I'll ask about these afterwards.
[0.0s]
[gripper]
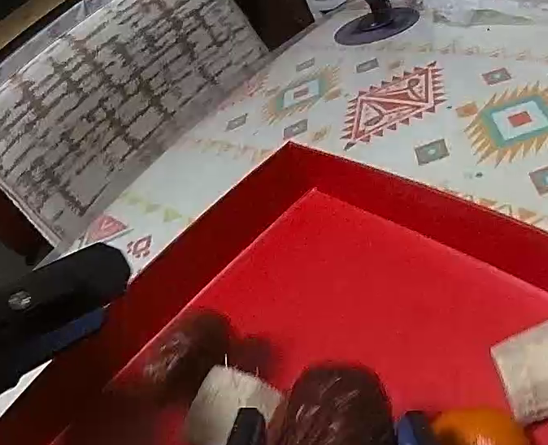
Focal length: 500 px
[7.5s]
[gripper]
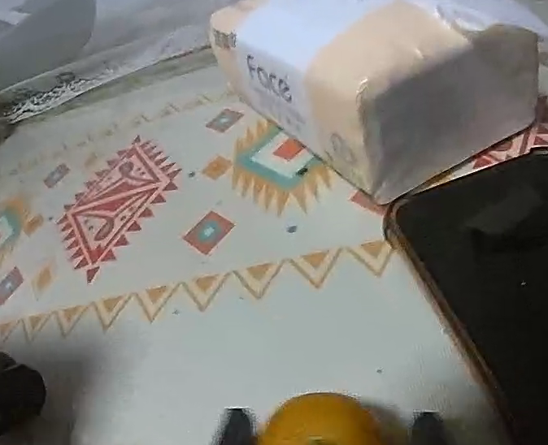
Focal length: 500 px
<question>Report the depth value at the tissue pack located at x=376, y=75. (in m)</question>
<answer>0.155 m</answer>
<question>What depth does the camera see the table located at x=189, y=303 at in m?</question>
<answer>0.182 m</answer>
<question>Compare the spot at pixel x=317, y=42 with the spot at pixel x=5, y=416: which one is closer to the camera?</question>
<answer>The spot at pixel x=5, y=416</answer>
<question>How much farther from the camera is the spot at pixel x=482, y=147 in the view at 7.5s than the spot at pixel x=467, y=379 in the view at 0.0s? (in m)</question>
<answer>0.030 m</answer>
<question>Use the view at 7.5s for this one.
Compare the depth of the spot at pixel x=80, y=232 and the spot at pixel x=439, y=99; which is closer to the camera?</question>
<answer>The spot at pixel x=439, y=99</answer>
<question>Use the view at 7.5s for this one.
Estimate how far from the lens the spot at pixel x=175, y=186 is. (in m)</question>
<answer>0.242 m</answer>
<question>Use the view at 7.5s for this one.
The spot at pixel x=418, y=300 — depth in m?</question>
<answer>0.153 m</answer>
